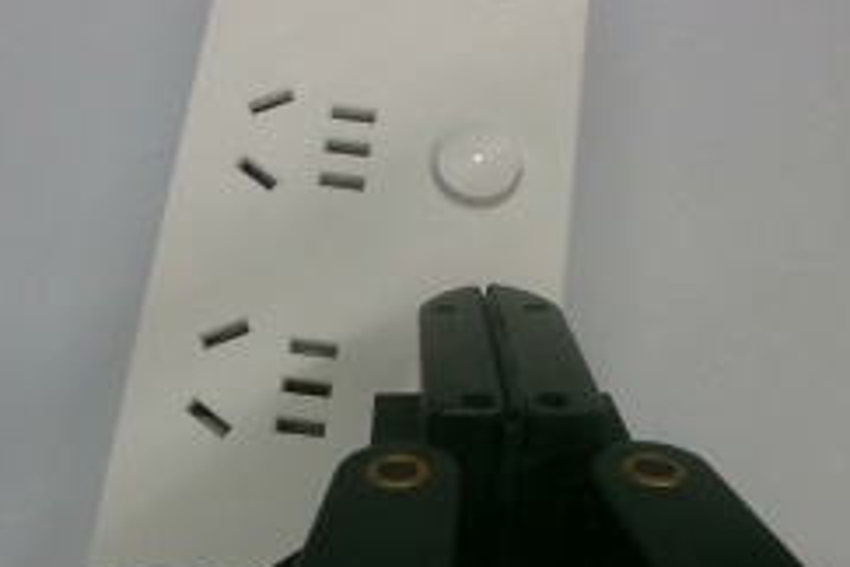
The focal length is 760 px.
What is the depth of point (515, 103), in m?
0.138
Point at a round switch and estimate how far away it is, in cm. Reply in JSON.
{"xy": [477, 162], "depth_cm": 13.4}
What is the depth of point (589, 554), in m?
0.077
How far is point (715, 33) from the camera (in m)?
0.178
